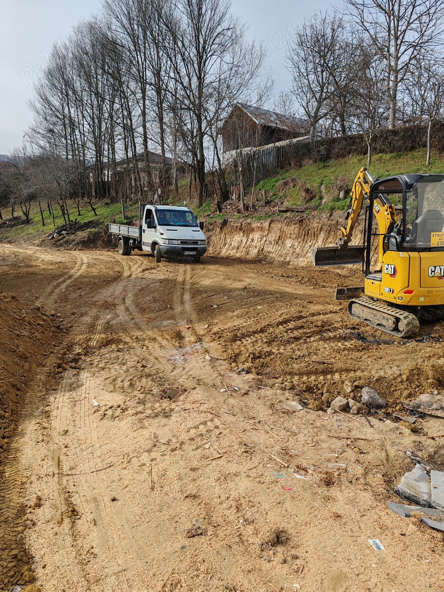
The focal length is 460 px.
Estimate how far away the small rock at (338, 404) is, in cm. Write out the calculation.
Opposite edges: (330, 404), (348, 404)
Physical size ≈ 15.9 cm
Apparent size = 348 - 330 = 18 px
Depth = focal length · physical size / apparent size = 460 · 15.9 / 18 = 406.3 cm
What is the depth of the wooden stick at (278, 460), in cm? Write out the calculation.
Opposite edges: (269, 454), (288, 466)
Physical size ≈ 15.2 cm
Apparent size = √((288 - 269)² + (466 - 454)²) = 22 px
Depth = focal length · physical size / apparent size = 460 · 15.2 / 22 = 317.8 cm
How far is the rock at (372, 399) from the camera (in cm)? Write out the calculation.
Opposite edges: (362, 388), (382, 408)
Physical size ≈ 25.2 cm
Apparent size = √((382 - 362)² + (408 - 388)²) = 28 px
Depth = focal length · physical size / apparent size = 460 · 25.2 / 28 = 414.0 cm
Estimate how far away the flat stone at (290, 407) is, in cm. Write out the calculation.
Opposite edges: (279, 403), (302, 409)
Physical size ≈ 20.7 cm
Apparent size = √((302 - 279)² + (409 - 403)²) = 24 px
Depth = focal length · physical size / apparent size = 460 · 20.7 / 24 = 396.8 cm
